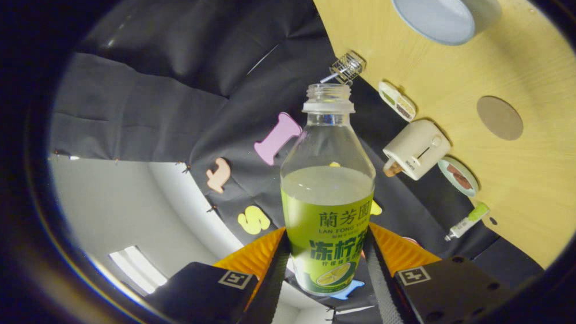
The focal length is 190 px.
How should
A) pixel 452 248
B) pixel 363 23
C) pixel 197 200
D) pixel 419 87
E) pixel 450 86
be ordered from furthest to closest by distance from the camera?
1. pixel 197 200
2. pixel 452 248
3. pixel 419 87
4. pixel 363 23
5. pixel 450 86

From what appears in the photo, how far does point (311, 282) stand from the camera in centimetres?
12.0

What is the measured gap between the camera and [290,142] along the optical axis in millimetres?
884

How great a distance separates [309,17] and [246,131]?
2.645 ft

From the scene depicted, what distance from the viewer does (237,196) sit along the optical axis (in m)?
1.123

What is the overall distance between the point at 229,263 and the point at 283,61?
964 millimetres

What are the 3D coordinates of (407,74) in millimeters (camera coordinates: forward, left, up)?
(383, -325, 283)

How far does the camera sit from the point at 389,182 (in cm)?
70.5

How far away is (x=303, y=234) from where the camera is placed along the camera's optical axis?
4.23 inches

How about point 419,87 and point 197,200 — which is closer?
point 419,87

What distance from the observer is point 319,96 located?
0.103m

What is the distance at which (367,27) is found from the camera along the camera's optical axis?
0.319 meters

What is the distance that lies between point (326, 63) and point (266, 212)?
95.4 centimetres

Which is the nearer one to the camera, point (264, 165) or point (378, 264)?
point (378, 264)

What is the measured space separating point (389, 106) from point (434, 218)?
626 millimetres

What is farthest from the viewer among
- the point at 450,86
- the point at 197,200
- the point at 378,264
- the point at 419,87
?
the point at 197,200

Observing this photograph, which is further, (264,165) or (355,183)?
(264,165)

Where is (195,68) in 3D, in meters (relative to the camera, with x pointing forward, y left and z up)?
(0.702, 0.476, 0.493)

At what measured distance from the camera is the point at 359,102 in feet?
2.285

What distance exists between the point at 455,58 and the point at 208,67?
96.1 centimetres

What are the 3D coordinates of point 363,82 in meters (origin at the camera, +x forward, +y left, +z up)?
(0.671, -0.307, 0.389)

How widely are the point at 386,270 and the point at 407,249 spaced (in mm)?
24

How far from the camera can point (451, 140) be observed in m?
0.452
